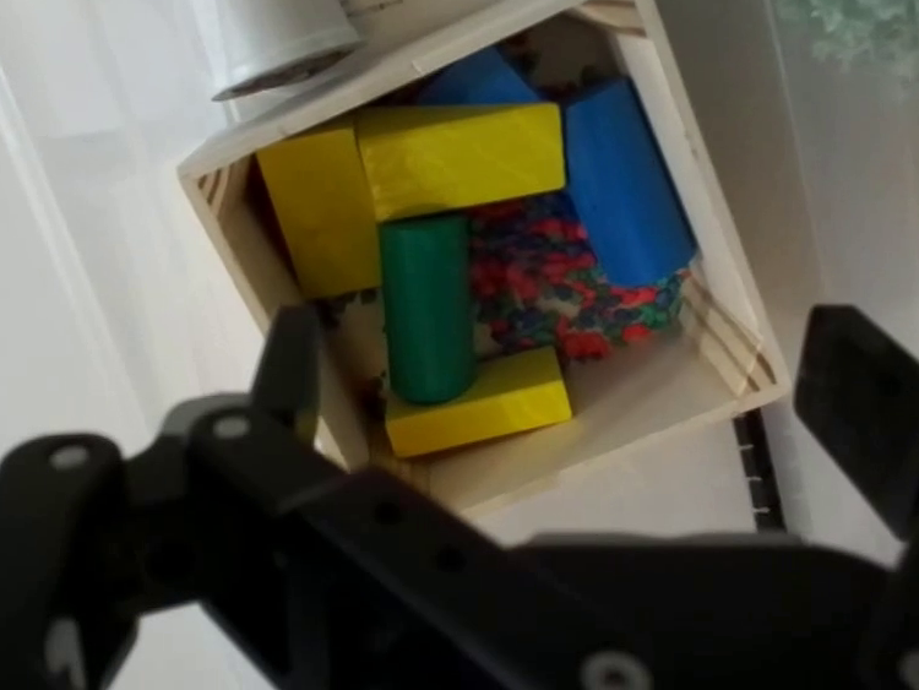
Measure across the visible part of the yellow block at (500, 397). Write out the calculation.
True size ≈ 6.0 cm
Edge pixels: (384, 427), (564, 382)
Size in pixels = √((564 - 384)² + (427 - 382)²) = 186 px
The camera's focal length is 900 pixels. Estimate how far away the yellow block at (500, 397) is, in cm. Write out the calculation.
Distance from the camera = focal length · true size / size in pixels = 900 · 6.0 / 186 = 29.0 cm
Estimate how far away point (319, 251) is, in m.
0.290
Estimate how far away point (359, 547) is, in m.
0.087
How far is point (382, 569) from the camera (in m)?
0.084
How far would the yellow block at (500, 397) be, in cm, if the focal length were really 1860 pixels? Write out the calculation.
Distance from the camera = focal length · true size / size in pixels = 1860 · 6.0 / 186 = 60.0 cm
